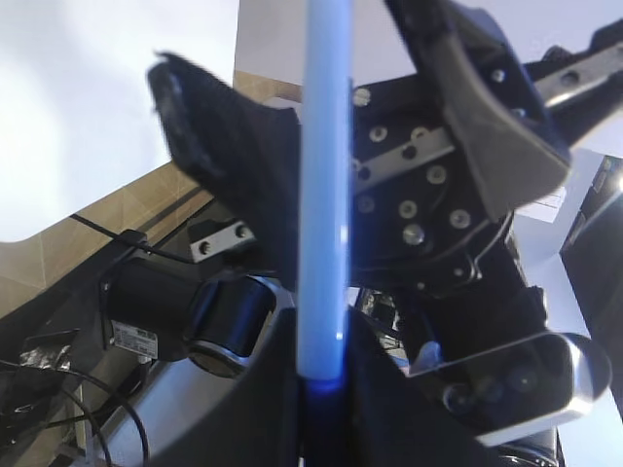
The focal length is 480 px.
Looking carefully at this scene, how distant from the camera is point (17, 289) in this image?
1421mm

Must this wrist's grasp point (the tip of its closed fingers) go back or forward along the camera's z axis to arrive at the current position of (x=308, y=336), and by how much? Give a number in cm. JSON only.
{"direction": "back", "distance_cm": 4.0}

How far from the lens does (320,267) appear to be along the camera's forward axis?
3.12 inches

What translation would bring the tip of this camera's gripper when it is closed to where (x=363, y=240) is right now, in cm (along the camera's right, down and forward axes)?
(1.5, -2.4, 4.2)

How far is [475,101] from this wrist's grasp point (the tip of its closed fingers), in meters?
0.076

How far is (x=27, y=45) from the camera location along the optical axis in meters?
0.340

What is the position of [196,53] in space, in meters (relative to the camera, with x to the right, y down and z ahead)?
(-0.138, -0.196, 0.572)

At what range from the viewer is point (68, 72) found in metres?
0.385

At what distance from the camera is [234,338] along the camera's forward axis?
458mm

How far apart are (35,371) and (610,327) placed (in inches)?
139.80

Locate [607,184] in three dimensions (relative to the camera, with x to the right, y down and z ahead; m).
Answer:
(1.917, -0.215, 3.127)

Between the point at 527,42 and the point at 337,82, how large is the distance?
0.971m

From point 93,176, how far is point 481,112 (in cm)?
40.8

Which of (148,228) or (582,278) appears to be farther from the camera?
(582,278)

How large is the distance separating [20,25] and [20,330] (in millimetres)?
247

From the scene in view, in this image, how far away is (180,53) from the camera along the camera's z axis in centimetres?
53.9

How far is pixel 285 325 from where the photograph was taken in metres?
0.107

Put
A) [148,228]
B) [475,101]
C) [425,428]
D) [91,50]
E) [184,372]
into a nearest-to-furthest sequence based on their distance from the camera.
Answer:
[425,428] < [475,101] < [91,50] < [148,228] < [184,372]

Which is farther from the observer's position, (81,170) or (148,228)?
(148,228)

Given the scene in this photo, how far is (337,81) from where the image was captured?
0.078m

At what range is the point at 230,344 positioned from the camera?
455mm

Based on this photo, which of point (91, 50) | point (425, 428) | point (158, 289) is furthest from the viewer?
point (158, 289)

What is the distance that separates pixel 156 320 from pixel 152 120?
0.214 metres

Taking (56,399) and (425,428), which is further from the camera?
(56,399)

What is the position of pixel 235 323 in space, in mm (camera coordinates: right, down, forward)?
(-74, 102, 462)

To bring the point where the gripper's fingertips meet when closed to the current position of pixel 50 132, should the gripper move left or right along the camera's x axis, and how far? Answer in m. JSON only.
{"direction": "left", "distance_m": 0.210}

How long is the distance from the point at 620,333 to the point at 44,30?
3585 mm
